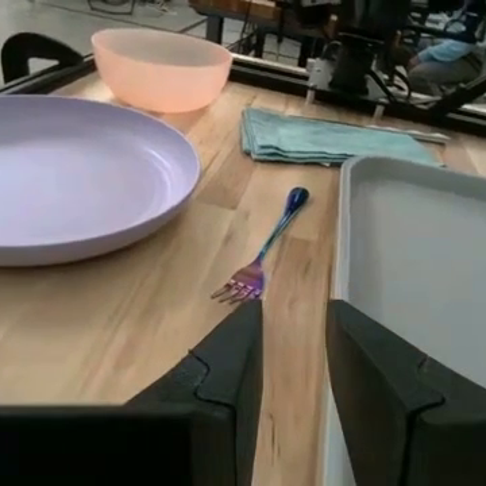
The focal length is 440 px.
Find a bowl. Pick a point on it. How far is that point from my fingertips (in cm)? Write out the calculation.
Where the fingertips would meet: pixel (300, 323), depth ≈ 11.0 cm
Bowl: pixel (162, 68), depth ≈ 49.2 cm
Ahead = object depth - fingertip depth = 49.2 - 11.0 = 38.2 cm
Right of the fingertips ≈ -12.0 cm
Down from the fingertips ≈ -22.1 cm
Total distance = √(ahead² + right² + down²) = √(38.2² + (-12.0)² + (-22.1)²) = 45.7 cm
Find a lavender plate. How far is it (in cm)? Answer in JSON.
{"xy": [6, 181], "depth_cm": 35.4}
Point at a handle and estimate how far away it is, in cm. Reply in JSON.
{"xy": [297, 197], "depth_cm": 40.9}
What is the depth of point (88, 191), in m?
0.36
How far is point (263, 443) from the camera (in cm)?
21.0
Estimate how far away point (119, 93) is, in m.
0.53
